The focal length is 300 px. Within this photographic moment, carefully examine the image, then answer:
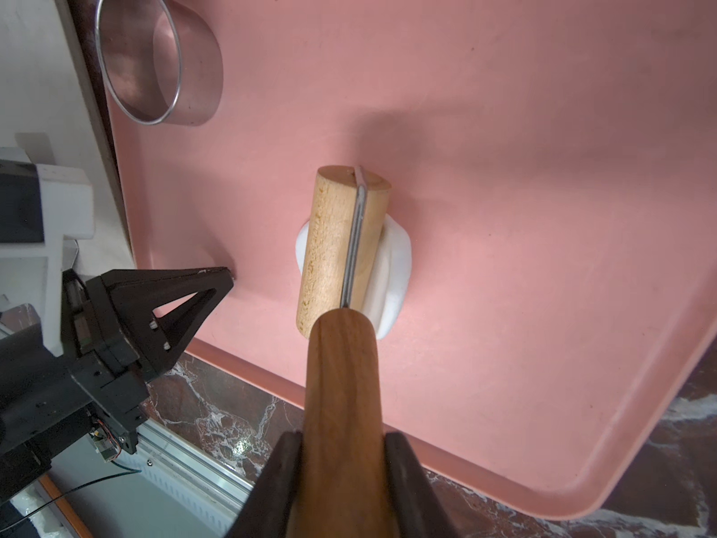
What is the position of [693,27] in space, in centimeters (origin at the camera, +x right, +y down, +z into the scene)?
(12.4, -8.4, 12.1)

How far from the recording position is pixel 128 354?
0.17m

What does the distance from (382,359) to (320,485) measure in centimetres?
15.3

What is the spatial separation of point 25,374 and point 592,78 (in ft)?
1.04

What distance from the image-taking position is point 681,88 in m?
0.13

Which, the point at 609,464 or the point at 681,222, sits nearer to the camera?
the point at 681,222

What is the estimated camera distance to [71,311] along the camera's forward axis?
0.577 feet

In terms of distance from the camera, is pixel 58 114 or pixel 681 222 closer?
pixel 681 222

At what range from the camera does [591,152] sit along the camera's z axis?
14.3 centimetres

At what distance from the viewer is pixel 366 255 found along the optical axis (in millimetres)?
150

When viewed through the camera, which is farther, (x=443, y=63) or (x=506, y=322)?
(x=506, y=322)

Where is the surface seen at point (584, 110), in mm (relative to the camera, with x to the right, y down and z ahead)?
(98, -65, 139)

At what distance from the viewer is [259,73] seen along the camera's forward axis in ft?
0.60

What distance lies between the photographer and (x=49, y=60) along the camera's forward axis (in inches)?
9.55

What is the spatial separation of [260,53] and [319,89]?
4.5cm

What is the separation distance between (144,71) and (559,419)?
0.35m

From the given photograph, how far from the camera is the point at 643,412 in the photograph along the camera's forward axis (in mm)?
163

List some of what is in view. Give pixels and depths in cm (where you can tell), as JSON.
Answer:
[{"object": "tan wooden roller", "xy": [339, 250], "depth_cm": 14.8}, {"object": "clear round cup", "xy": [161, 62]}, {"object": "dough", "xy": [397, 261], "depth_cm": 16.6}]
